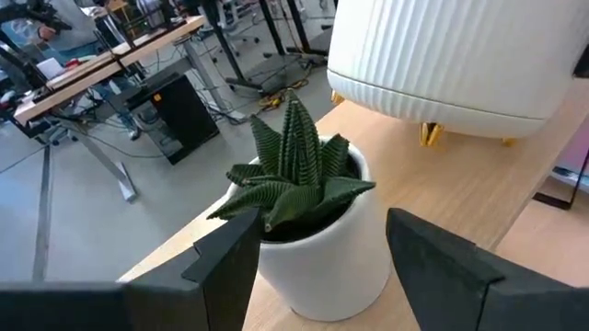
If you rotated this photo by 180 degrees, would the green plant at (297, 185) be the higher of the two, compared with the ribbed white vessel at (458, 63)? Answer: yes
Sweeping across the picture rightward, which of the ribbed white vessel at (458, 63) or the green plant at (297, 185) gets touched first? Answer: the green plant
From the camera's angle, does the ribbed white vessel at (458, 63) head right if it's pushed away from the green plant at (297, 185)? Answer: yes
